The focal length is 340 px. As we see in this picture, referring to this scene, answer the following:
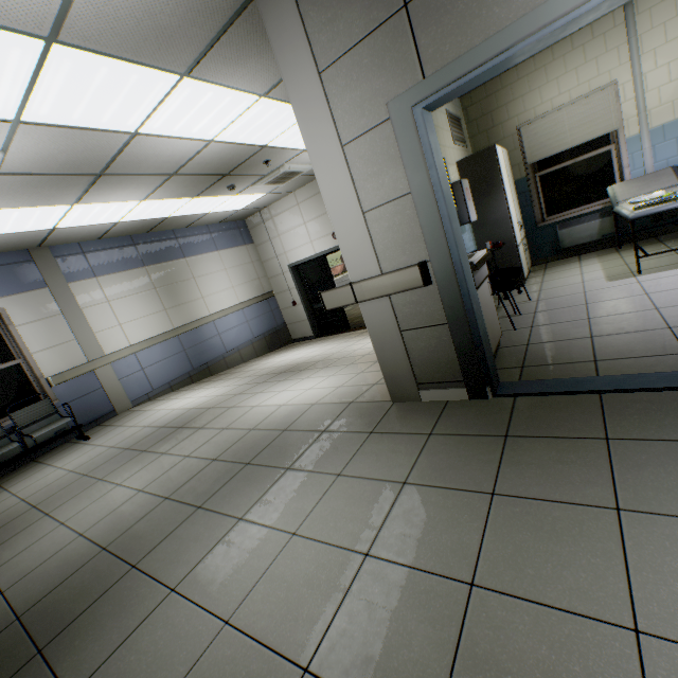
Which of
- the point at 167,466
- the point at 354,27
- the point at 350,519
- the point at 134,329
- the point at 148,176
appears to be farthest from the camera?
the point at 134,329

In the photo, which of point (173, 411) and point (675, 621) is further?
point (173, 411)

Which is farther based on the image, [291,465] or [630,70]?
[630,70]

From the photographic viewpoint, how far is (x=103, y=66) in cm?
256

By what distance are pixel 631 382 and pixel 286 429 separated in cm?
271

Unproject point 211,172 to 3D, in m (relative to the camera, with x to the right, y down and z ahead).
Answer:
(-2.02, -2.64, 5.37)

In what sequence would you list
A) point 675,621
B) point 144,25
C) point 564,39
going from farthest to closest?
point 564,39
point 144,25
point 675,621

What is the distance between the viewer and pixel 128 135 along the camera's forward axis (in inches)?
140

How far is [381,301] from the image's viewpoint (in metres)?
2.76

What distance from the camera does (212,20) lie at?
250cm

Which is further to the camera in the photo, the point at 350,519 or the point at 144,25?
the point at 144,25

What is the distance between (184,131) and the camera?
390 centimetres

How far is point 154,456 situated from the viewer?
152 inches

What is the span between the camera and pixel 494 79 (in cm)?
578

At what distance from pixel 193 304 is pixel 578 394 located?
7.90 m

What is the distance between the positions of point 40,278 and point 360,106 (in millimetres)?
6515

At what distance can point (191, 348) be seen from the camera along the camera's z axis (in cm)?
797

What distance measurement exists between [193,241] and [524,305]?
7.51m

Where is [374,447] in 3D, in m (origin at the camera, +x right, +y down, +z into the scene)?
(0.26, 0.80, 2.50)

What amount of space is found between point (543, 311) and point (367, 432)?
8.90 ft

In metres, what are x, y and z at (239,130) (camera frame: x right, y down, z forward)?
(-1.27, -2.67, 4.35)

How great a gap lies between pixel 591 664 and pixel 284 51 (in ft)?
11.6

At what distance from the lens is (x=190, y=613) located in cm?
168
